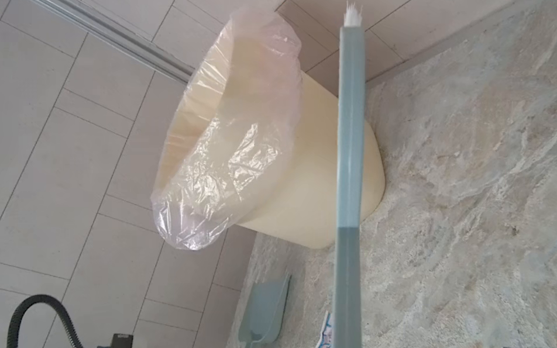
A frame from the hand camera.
Question: The spot at 212,182 further away than the spot at 343,340? Answer yes or no.
Answer: Yes.

Question: What's the depth of the spot at 462,180 in this frame, in centimeters?
Answer: I'd estimate 44.4 centimeters.

Question: Where along the depth axis is the spot at 539,226, counting from the camera, in centimeters?
Answer: About 34.3 centimeters from the camera.

Question: Is the spot at 453,115 nearer to the camera than the spot at 165,117, or the other way round?
Answer: That would be the spot at 453,115.

Question: How far does the spot at 212,182 sit from the spot at 462,180, in centimeters?
Answer: Estimated: 29.3 centimeters.

Question: From the camera, how far is the spot at 49,142, in centimeters?
Answer: I'd estimate 78.7 centimeters.

Question: Estimate the distance that separates the spot at 539,226 and the spot at 165,117. (Unit: centimeters)
Answer: Approximately 75.3 centimeters.

